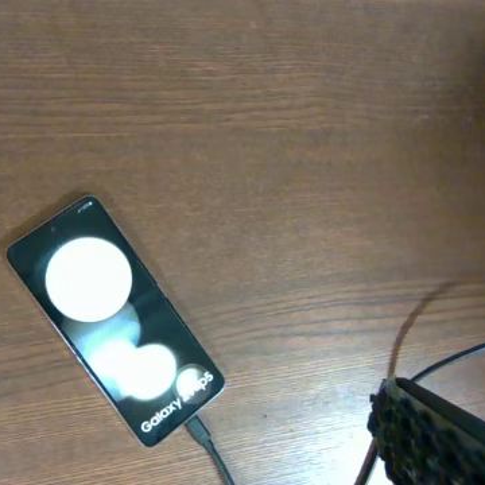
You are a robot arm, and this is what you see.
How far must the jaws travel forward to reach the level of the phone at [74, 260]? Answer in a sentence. I'd say 18.4 cm.
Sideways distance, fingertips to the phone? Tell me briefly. 7.0 cm to the left, roughly.
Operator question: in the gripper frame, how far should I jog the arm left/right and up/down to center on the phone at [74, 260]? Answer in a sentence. The gripper should go 7.0 cm to the left and 6.5 cm down.
